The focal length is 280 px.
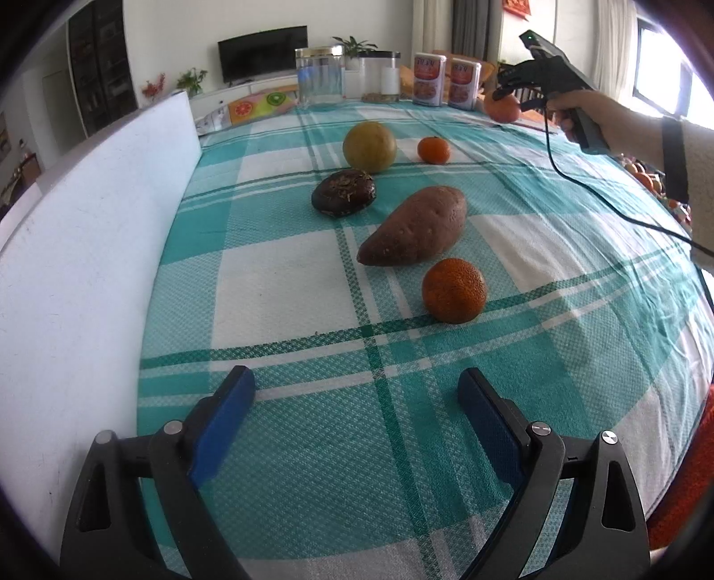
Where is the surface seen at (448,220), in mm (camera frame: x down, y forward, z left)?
(-41, 140, -51)

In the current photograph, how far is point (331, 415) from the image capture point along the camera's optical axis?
0.349ft

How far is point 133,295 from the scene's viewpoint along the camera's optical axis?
124 mm

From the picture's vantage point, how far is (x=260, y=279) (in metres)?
0.15

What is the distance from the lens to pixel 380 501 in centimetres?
8.3

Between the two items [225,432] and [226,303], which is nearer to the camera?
[225,432]

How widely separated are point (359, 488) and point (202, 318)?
11.6 cm

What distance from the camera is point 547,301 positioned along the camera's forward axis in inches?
5.49

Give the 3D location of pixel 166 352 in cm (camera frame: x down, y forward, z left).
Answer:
(3.1, 12.2, 10.0)

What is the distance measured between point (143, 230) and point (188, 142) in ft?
0.58

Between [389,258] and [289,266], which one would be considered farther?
[289,266]

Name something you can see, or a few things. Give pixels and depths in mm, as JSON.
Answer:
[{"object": "bumpy orange mandarin", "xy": [454, 290], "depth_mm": 118}, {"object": "long brown sweet potato", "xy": [414, 227], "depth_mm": 135}, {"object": "small orange tangerine", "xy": [434, 150], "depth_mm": 241}, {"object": "dark flattish round fruit", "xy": [343, 192], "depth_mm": 175}, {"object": "yellow-green round fruit", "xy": [370, 147], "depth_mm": 210}]

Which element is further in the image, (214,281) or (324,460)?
(214,281)

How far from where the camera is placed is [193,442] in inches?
2.40

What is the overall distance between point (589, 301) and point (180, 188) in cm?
36.2

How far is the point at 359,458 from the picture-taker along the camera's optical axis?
0.10m

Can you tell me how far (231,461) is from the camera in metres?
0.09

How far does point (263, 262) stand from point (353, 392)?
3.80 inches
